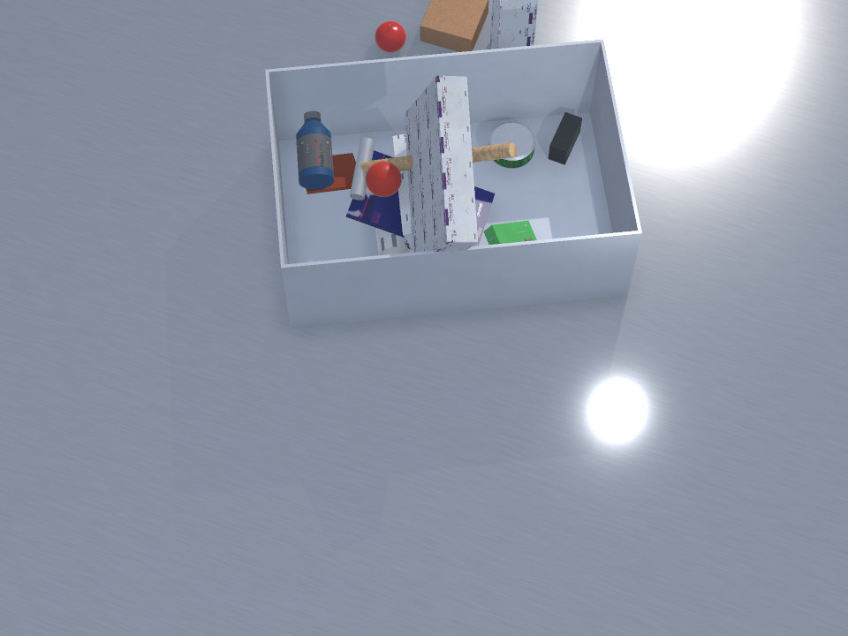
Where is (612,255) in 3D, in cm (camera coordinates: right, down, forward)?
(32.0, -10.6, 275.3)

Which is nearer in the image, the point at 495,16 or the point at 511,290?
the point at 511,290

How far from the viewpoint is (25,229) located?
9.692 feet

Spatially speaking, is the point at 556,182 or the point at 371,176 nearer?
the point at 371,176

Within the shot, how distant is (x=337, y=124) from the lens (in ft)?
9.88

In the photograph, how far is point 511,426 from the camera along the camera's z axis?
9.104 ft

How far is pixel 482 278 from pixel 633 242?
264 millimetres

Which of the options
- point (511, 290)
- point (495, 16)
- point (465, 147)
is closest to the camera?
point (465, 147)

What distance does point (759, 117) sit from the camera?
3.06m

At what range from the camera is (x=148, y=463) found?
2.74 m

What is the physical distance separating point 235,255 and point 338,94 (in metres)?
0.35

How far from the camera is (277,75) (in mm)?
2857

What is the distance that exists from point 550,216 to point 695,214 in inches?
10.44

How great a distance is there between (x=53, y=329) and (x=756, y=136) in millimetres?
1339

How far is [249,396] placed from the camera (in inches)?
110.28

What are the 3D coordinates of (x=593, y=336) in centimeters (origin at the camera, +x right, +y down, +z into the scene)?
(29.7, 3.3, 285.3)

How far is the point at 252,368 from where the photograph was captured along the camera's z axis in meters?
2.83
